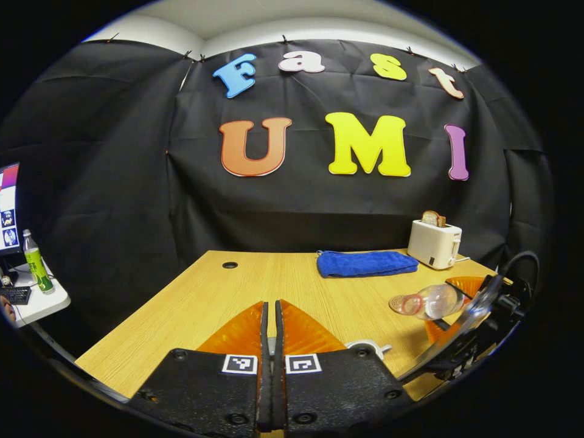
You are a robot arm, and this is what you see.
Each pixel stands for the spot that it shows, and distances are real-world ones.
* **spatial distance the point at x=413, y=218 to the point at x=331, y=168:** 405mm
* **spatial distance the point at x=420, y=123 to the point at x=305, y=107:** 526mm
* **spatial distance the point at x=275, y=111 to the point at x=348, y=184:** 468mm
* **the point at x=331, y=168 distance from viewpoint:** 699mm
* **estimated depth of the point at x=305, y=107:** 695mm
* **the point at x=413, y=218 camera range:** 682mm
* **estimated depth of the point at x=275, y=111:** 718mm
